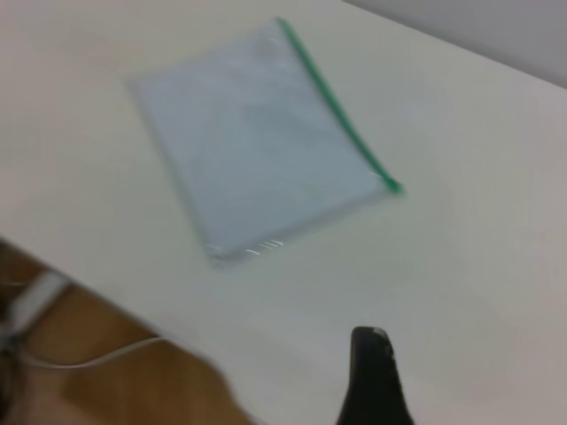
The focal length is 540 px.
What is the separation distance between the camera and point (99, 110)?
692 millimetres

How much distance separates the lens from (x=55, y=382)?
129.9 centimetres

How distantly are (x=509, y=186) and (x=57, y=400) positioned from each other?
43.85 inches

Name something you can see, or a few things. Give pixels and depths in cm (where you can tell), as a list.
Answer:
- white cable (77, 366)
- bag (258, 142): 67.3 cm

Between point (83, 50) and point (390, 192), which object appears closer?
point (390, 192)

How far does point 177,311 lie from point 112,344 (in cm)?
89.5

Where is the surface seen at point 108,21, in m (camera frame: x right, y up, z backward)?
(-0.246, 0.283, -0.785)

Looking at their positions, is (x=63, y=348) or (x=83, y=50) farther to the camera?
(x=63, y=348)

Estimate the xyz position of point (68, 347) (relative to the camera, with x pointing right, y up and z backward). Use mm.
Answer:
(-519, -324, -1345)

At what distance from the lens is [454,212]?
627 mm

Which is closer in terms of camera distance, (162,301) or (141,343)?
(162,301)

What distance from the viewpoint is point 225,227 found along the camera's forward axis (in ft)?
1.979

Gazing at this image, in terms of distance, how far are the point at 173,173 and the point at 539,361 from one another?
442 mm

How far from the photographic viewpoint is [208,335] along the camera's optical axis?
53.4 cm

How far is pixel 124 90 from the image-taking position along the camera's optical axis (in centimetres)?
71.2

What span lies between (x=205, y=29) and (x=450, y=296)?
50.4 cm

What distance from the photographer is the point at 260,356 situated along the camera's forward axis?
52.5 centimetres

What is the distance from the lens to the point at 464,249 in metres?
0.600
